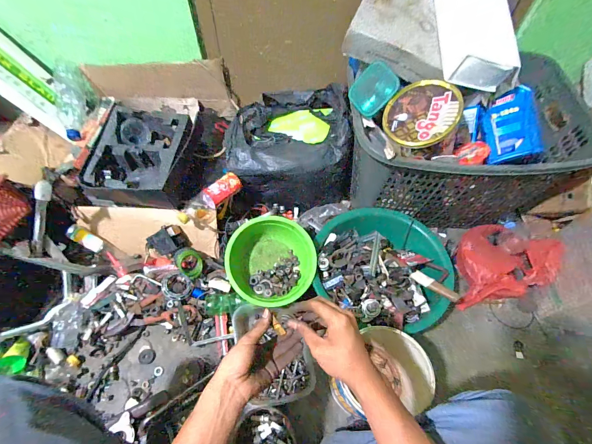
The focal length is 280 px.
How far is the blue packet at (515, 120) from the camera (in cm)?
61.5
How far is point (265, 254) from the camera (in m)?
0.710
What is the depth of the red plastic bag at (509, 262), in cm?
79.0
